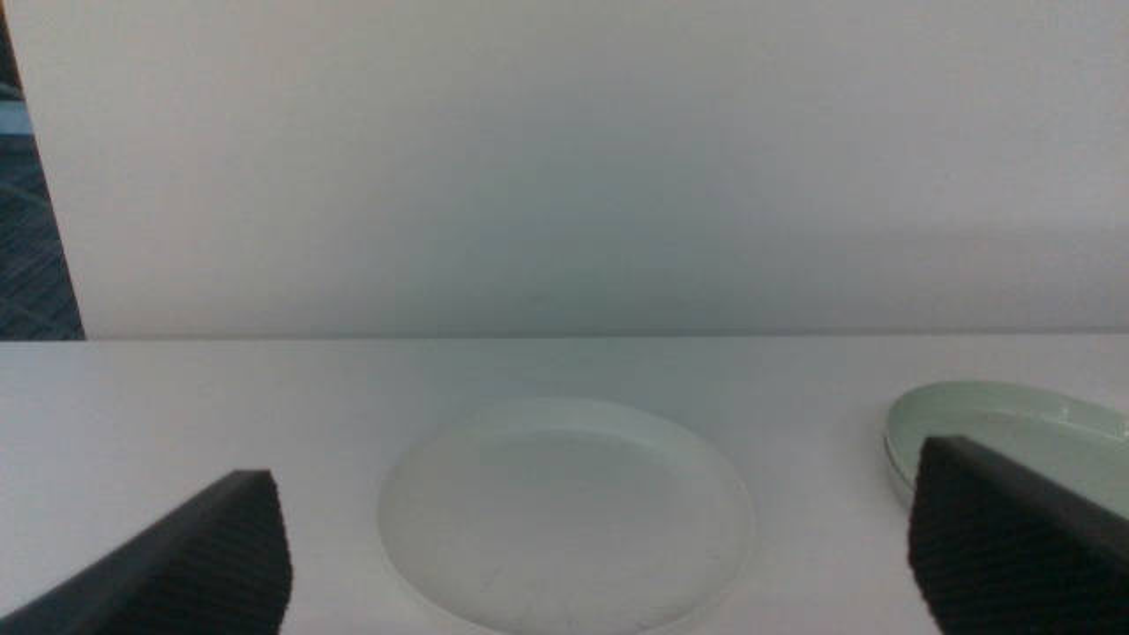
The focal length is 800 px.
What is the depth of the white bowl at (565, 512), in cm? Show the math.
Real size ≈ 18.6 cm
Opposite edges: (378, 516), (752, 516)
Apparent size = 752 - 378 = 374 px
Distance from the camera = focal length * real size / apparent size = 800 * 18.6 / 374 = 39.8 cm
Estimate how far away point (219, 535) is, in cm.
10.0
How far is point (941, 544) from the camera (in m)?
0.111
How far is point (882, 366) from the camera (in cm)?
57.4
